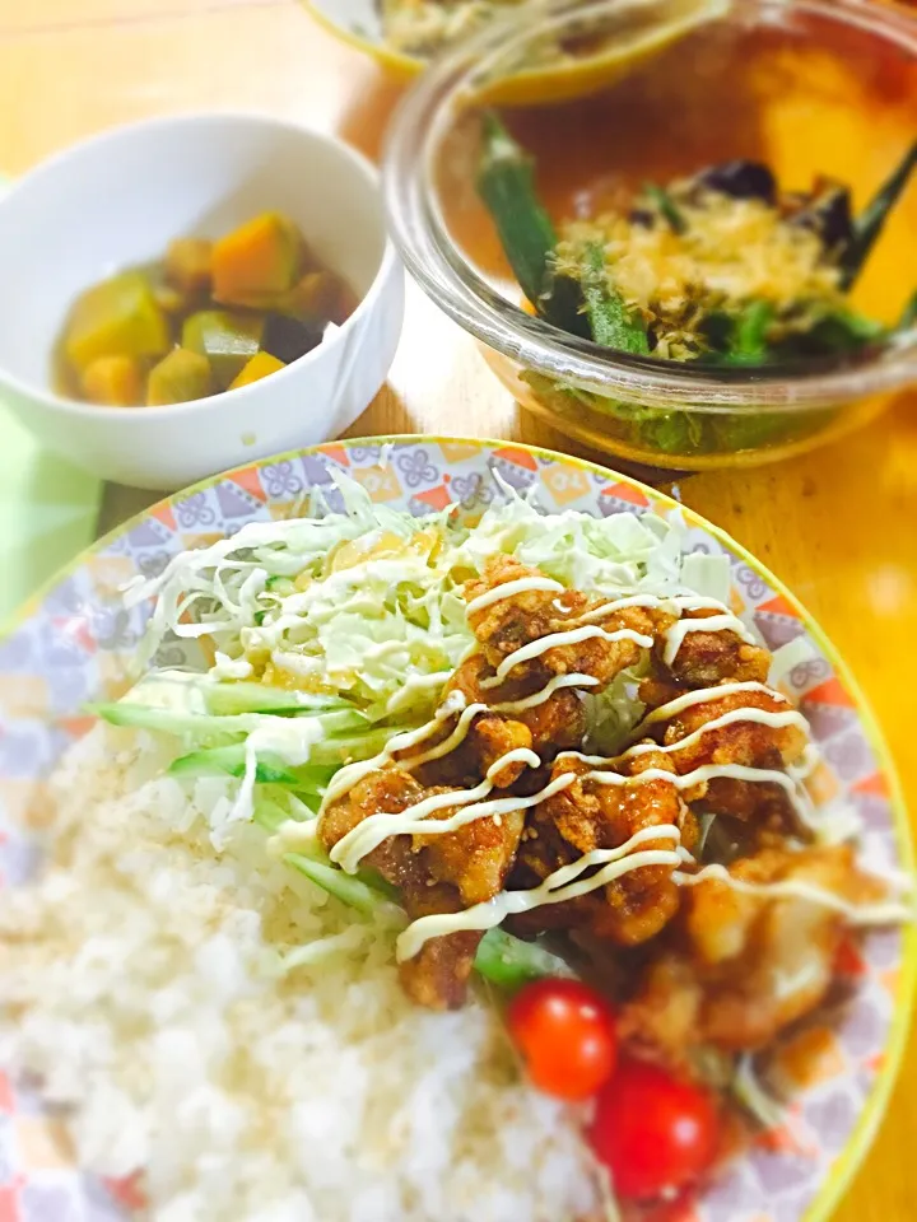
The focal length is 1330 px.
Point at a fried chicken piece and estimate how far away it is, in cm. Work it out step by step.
Location: (745, 955)
Edge pixels: (641, 1046), (852, 861)
Size in pixels = sqrt((852 - 641)**2 + (1046 - 861)**2) = 281 px
Real size ~ 5.5 cm
Distance from the camera = focal length * real size / size in pixels = 1330 * 5.5 / 281 = 26.0 cm
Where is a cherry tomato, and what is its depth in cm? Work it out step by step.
Location: (653, 1130)
Edge pixels: (624, 1060), (678, 1189)
Size in pixels = sqrt((678 - 624)**2 + (1189 - 1060)**2) = 140 px
Real size ~ 2.7 cm
Distance from the camera = focal length * real size / size in pixels = 1330 * 2.7 / 140 = 25.7 cm
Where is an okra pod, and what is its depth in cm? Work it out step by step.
Location: (516, 208)
Edge pixels: (488, 111), (536, 307)
Size in pixels = sqrt((536 - 488)**2 + (307 - 111)**2) = 202 px
Real size ~ 5.9 cm
Distance from the camera = focal length * real size / size in pixels = 1330 * 5.9 / 202 = 38.8 cm
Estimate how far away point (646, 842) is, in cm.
28.0
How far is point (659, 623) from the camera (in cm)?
31.2
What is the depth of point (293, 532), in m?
0.352
